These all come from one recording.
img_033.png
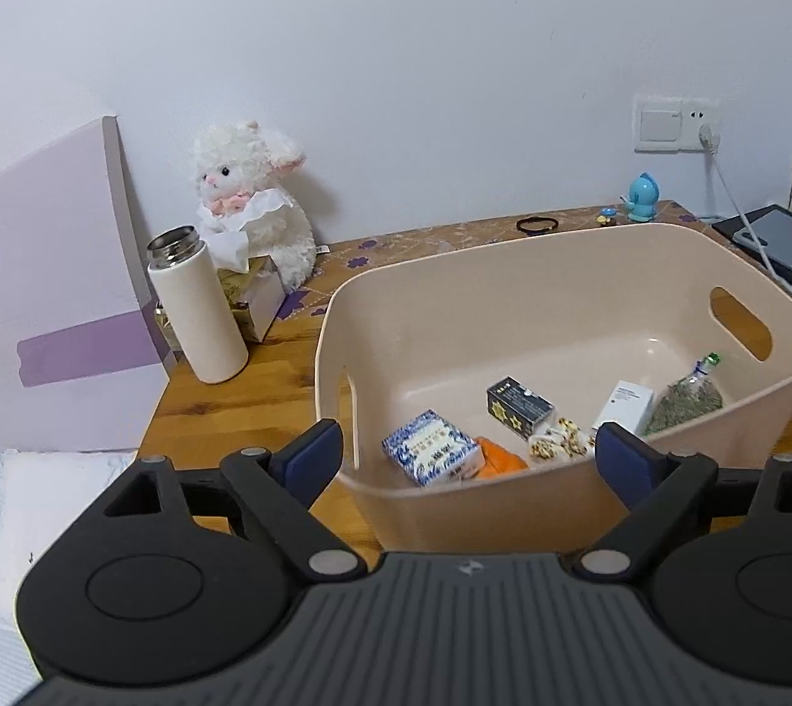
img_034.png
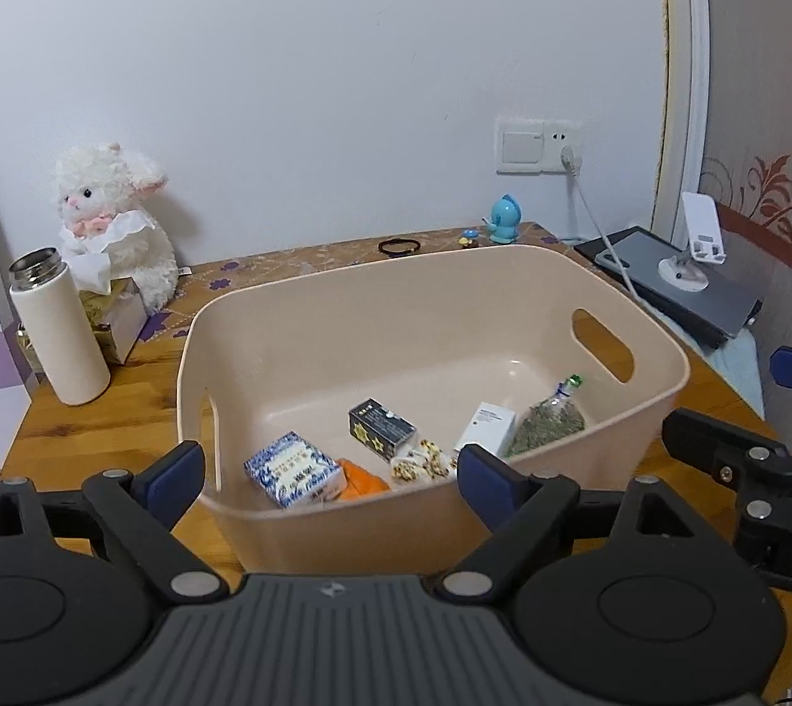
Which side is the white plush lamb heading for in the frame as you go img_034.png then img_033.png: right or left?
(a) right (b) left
(a)
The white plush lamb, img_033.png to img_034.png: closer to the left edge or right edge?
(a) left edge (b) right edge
(a)
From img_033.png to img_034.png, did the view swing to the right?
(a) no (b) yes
(b)
